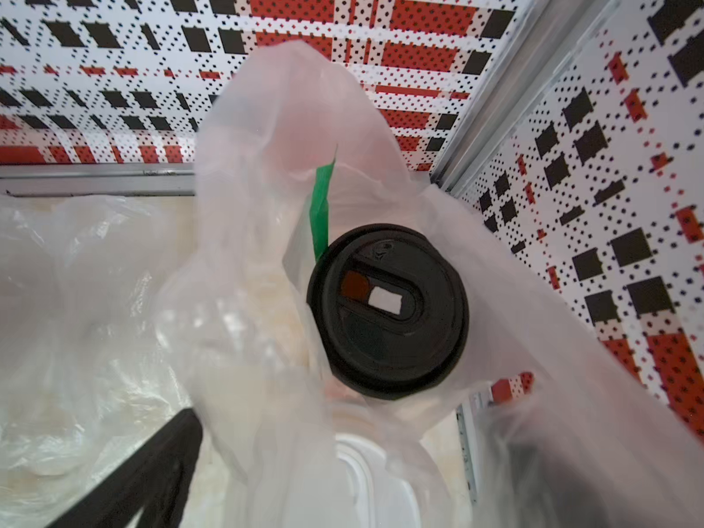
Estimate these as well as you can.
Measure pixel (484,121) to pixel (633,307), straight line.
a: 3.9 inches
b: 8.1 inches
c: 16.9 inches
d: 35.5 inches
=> b: 8.1 inches
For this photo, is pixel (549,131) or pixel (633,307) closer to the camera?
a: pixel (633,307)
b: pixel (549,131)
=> a: pixel (633,307)
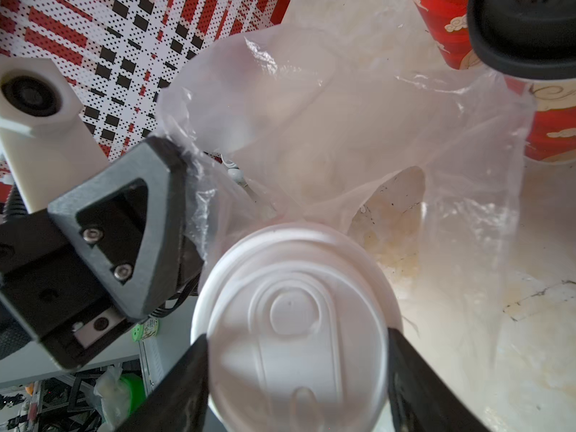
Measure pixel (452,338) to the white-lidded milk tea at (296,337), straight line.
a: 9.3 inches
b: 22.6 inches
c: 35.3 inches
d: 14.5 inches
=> a: 9.3 inches
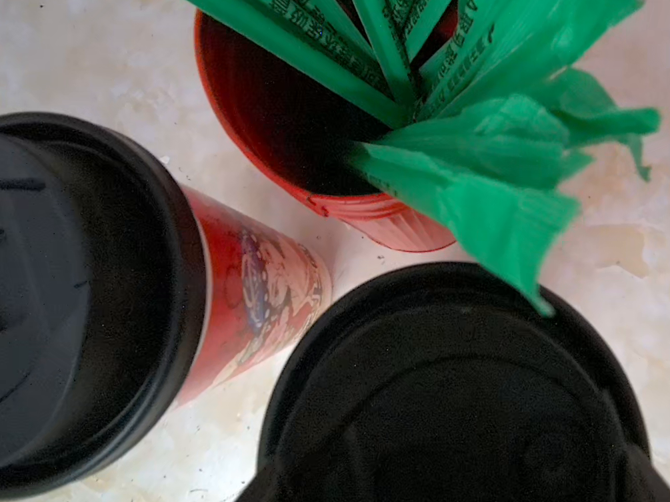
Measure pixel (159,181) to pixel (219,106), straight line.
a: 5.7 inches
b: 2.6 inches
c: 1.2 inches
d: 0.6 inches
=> c: 1.2 inches
